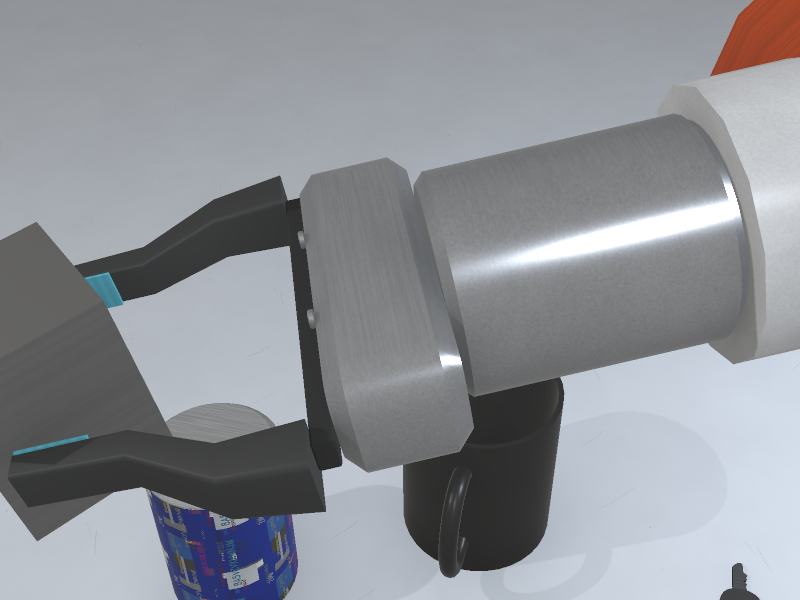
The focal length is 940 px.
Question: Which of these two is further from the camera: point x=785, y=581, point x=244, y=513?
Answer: point x=785, y=581

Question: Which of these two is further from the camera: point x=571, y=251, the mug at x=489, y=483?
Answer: the mug at x=489, y=483

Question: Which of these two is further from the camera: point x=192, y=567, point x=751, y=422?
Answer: point x=751, y=422

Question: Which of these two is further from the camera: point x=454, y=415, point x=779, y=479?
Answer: point x=779, y=479

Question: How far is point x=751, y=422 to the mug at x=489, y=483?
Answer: 24.1cm

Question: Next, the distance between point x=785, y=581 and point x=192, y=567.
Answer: 34.2cm

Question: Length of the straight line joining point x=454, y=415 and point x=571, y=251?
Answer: 4.9cm

